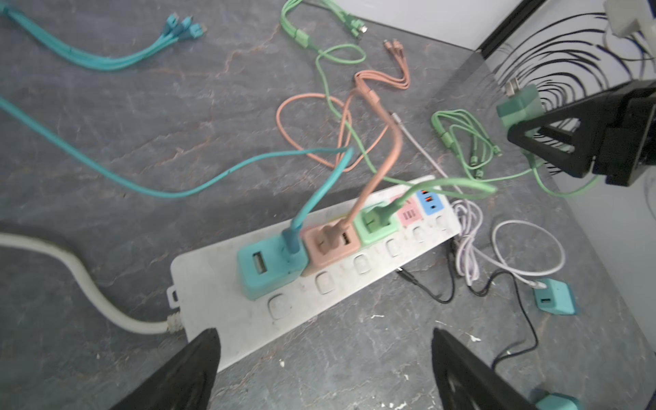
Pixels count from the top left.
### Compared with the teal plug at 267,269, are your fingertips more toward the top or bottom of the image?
Bottom

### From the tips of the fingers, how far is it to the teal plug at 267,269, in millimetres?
Approx. 58 mm

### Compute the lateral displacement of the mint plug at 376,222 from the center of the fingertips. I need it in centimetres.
Right: 3.7 cm

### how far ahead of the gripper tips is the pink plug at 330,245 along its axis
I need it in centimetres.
Approx. 5.3 cm

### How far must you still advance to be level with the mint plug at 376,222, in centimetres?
Approx. 8.1 cm

